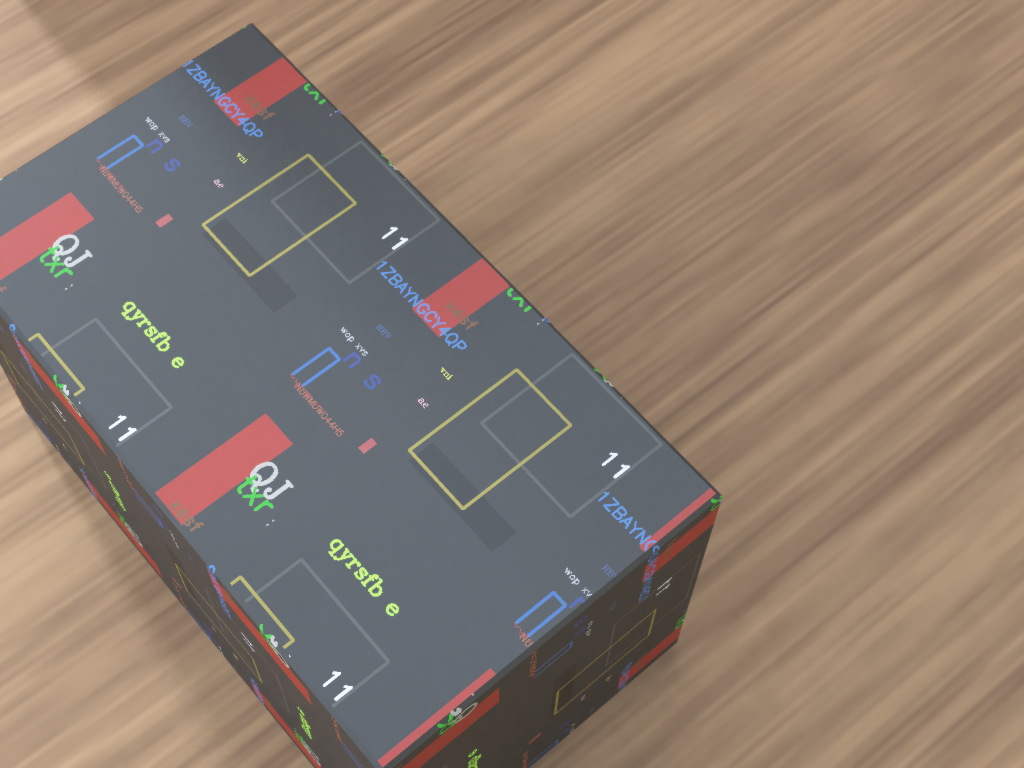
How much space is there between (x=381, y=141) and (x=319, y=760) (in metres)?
0.146

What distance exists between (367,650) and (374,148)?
0.091 m

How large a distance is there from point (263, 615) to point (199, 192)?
0.078 metres

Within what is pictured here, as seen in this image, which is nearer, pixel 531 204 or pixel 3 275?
pixel 3 275

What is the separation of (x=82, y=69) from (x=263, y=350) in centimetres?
14.5

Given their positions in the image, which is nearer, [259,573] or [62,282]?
[259,573]

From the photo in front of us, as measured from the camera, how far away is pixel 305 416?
0.877 feet

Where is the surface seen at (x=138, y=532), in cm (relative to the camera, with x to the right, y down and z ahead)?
(-6.9, 2.7, 31.0)

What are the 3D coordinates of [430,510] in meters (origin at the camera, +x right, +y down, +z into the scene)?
(-0.013, 0.020, 0.260)

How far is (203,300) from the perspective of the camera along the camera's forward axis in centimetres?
27.7

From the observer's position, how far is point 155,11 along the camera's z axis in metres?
0.395

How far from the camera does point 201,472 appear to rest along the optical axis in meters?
0.263

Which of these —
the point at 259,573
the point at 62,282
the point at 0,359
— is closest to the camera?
the point at 259,573

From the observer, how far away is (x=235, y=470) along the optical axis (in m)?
0.263

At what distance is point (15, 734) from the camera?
31.5 centimetres

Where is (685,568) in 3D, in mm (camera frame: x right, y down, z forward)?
(29, 31, 282)

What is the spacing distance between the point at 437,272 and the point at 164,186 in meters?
0.050

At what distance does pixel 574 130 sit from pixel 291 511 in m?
0.152

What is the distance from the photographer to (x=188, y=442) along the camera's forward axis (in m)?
0.265

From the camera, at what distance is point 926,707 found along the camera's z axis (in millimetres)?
320

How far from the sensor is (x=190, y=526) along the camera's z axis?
258 mm

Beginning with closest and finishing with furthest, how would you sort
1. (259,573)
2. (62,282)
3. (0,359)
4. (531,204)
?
(259,573), (62,282), (0,359), (531,204)
